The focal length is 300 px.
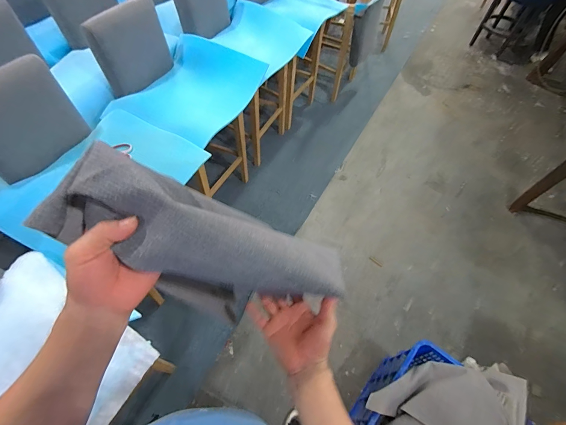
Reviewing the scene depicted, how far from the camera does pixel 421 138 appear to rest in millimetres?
2238

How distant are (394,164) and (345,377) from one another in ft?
4.51

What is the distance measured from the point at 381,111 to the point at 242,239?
236.4 centimetres

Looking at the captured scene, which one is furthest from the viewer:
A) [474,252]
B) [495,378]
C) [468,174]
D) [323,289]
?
[468,174]

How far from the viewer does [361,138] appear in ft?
7.19

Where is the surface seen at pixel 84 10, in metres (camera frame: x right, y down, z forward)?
(-0.961, -0.977, 1.435)

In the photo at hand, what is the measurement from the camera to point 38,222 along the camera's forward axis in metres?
0.30

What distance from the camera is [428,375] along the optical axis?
0.99 m

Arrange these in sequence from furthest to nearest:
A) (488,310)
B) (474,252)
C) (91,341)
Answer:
(474,252)
(488,310)
(91,341)

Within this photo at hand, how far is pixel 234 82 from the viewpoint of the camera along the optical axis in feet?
4.49

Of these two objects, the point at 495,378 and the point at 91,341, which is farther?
the point at 495,378

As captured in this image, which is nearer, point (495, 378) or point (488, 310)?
point (495, 378)

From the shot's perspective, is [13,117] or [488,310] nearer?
[13,117]

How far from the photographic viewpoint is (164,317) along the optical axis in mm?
1432

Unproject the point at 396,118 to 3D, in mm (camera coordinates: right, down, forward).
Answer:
(903, -747, 2359)

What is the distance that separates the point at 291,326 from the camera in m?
0.51

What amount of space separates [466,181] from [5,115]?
2.44 meters

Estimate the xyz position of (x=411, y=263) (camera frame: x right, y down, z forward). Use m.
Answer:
(0.714, 0.285, 1.646)

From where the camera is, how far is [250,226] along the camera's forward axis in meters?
0.38

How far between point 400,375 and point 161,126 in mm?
1250

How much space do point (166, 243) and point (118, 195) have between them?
68 millimetres

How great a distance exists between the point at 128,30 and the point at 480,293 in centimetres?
218.6

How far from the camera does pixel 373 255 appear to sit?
66.08 inches
